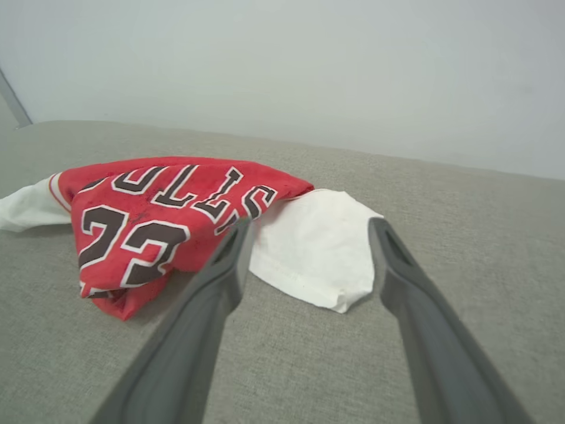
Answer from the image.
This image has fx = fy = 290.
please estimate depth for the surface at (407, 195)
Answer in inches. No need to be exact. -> 12 inches.
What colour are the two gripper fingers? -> Grey
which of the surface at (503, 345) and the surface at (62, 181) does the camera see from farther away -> The surface at (62, 181).
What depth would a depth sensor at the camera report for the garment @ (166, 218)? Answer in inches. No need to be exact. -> 8 inches.
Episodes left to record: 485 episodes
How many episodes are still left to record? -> There are 485 episodes left to record.
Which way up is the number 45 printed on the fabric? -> The number is 23, not 45.
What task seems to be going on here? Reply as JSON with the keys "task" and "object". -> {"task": "picking up or folding clothing", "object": "crumpled garment"}
